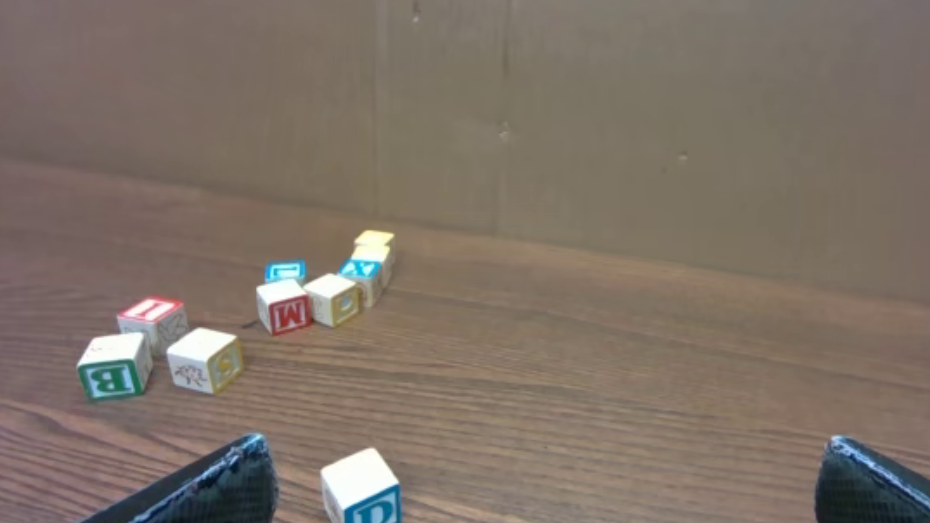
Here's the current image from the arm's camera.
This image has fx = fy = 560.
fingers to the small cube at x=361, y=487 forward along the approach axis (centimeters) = 13
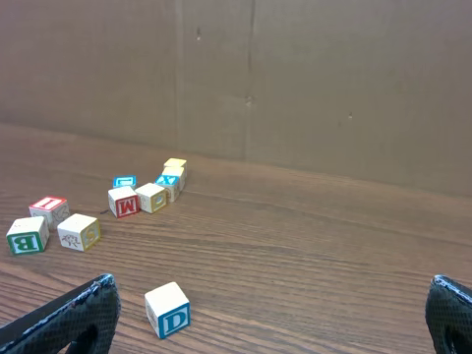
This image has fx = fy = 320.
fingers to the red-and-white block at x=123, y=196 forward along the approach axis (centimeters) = 31
